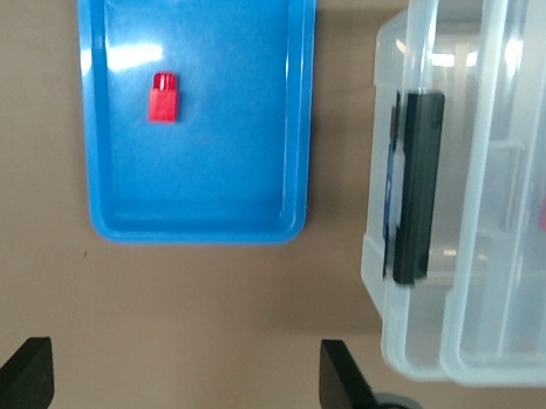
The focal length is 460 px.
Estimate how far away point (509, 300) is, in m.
0.45
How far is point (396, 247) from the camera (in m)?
0.42
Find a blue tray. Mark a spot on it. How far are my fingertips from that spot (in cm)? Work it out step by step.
Where the fingertips would meet: pixel (186, 366), depth: about 16.4 cm
Blue tray: pixel (225, 20), depth: about 52.6 cm
Forward = object depth - fingertip depth = 52.6 - 16.4 = 36.2 cm
Right of the fingertips: about 2.3 cm
Down from the fingertips: about -26.5 cm
Total distance = sqrt(forward^2 + right^2 + down^2) = sqrt(36.2^2 + 2.3^2 + (-26.5)^2) = 44.9 cm
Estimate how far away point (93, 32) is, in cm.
51.0
